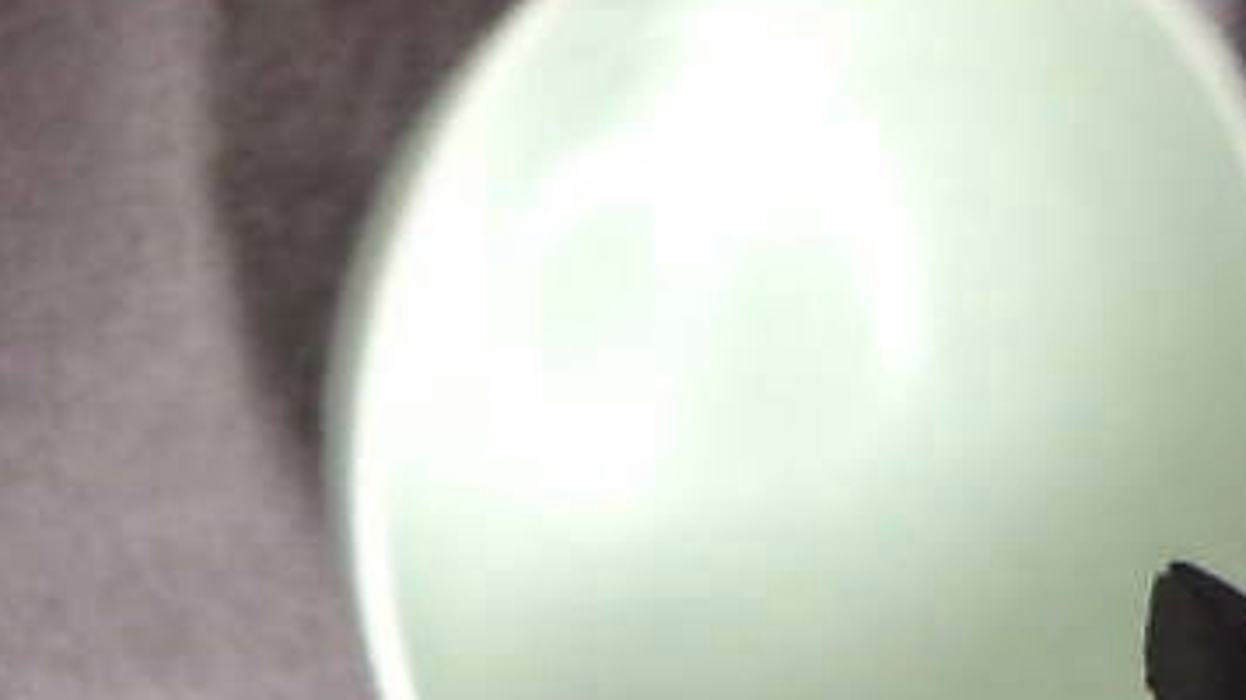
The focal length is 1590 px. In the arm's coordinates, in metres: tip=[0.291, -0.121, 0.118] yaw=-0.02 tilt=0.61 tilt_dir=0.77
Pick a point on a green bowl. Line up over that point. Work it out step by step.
Green bowl: pixel (834, 302)
Spot straight below the gripper: (396, 552)
Error right in the image ≈ 0.090 m
Error up in the image ≈ 0.026 m
Image right, in the arm's axes = (cos(yaw), sin(yaw)) = (cos(-0.02), sin(-0.02)) = (1.000, -0.020)
Image up, in the arm's axes = (-sin(yaw), cos(yaw)) = (0.020, 1.000)
Move = error right × image right + error up × image up = 0.090 × (1.000, -0.020) + 0.026 × (0.020, 1.000) = (0.091, 0.024) m
Target = tip + move = (0.291, -0.121) + (0.091, 0.024) = (0.382, -0.097) m
Length of the move = √(0.091² + 0.024²) = 0.094 m
Lined up before moving (within 0.02 m)? 0.094 ≥ 0.02, so no
